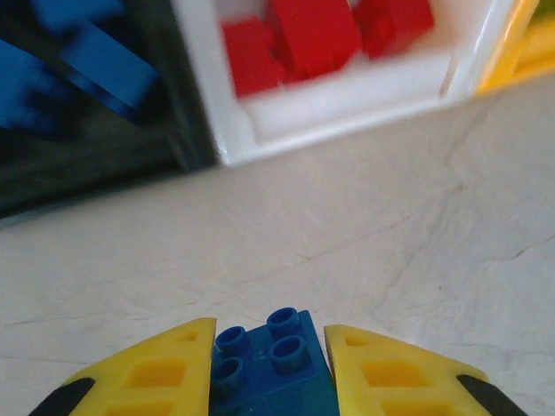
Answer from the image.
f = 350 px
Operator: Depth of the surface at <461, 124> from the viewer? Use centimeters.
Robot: Roughly 19.7 centimeters.
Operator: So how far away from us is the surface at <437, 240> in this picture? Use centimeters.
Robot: It's about 19.7 centimeters away.
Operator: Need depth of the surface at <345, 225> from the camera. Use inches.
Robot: It's about 7.5 inches away.
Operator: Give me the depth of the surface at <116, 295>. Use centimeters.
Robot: It's 17.6 centimeters away.
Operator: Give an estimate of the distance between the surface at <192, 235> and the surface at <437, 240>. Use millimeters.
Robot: 135 millimeters or so.
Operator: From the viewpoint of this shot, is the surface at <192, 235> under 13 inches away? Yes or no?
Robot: yes
